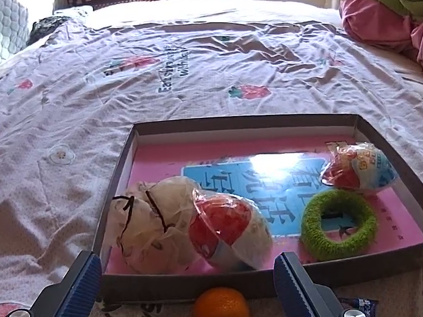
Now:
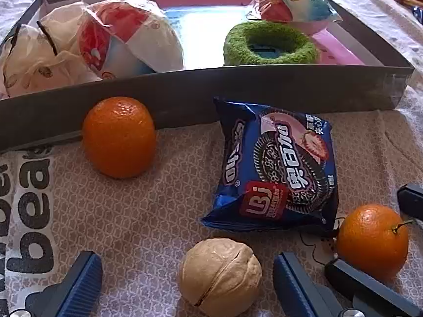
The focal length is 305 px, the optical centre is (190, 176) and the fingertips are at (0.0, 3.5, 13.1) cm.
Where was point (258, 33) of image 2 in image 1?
[330, 204]
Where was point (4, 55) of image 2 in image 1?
[116, 219]
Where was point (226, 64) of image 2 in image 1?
[304, 251]
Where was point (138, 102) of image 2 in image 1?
[237, 294]
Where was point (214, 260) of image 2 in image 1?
out of view
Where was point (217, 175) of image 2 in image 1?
out of view
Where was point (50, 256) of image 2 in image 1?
out of view
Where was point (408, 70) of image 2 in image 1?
out of view
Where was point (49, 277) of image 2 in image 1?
out of view
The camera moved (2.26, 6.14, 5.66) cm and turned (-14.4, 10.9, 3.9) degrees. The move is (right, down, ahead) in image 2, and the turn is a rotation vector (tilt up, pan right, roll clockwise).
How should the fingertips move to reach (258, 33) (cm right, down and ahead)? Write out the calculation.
Same point in image 1: (330, 204)
Lens distortion: too large to triangulate
Depth ≈ 21.0 cm
Right of the camera ≈ 5.2 cm
Down from the camera ≈ -10.9 cm
From the fingertips = (right, down, depth) - fingertips = (5.2, -10.9, 21.0) - (0.0, 3.5, 13.1) = (5.2, -14.4, 7.9) cm
Is that point where the fingertips would close? no
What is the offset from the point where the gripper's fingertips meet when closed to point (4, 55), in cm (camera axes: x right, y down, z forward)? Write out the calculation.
Same point in image 1: (116, 219)
Lens distortion: too large to triangulate
Depth ≈ 15.6 cm
Right of the camera ≈ -11.9 cm
Down from the camera ≈ -7.7 cm
From the fingertips = (right, down, depth) - fingertips = (-11.9, -7.7, 15.6) - (0.0, 3.5, 13.1) = (-11.9, -11.2, 2.5) cm
Is that point where the fingertips would close? no
